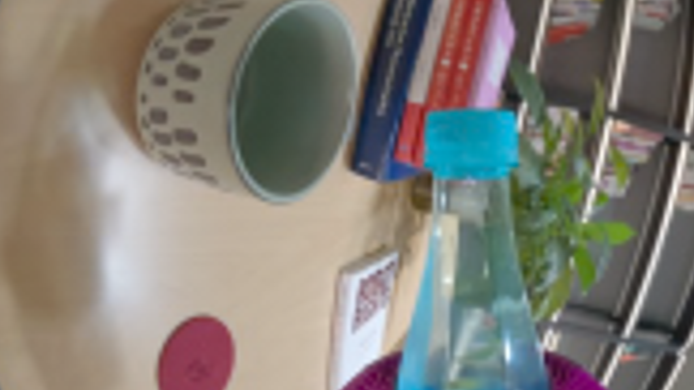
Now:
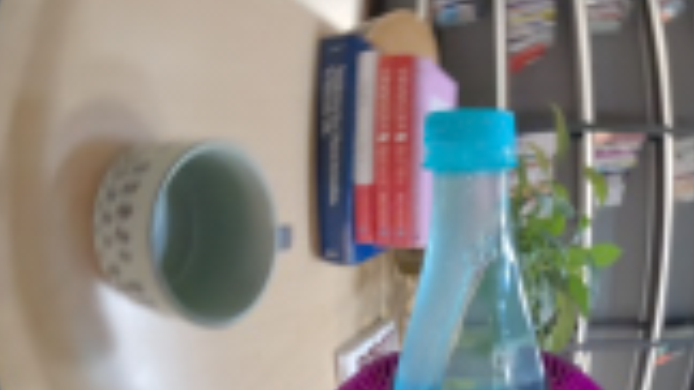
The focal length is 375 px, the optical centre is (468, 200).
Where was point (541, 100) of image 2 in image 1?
[572, 77]
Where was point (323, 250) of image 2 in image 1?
[355, 160]
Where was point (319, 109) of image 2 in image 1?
[385, 20]
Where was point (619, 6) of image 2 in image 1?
[667, 8]
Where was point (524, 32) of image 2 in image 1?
[570, 8]
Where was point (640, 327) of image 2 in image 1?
[612, 322]
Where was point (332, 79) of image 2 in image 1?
out of view
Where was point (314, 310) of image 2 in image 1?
[332, 221]
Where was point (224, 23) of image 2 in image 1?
out of view
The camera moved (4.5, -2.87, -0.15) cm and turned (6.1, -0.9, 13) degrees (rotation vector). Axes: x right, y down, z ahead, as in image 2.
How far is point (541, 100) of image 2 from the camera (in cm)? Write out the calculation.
In image 1: (572, 77)
Lens distortion: too large to triangulate
Depth ≈ 202.8 cm
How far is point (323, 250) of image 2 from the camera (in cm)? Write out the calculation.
In image 1: (355, 160)
Lens distortion: too large to triangulate
Depth ≈ 39.1 cm
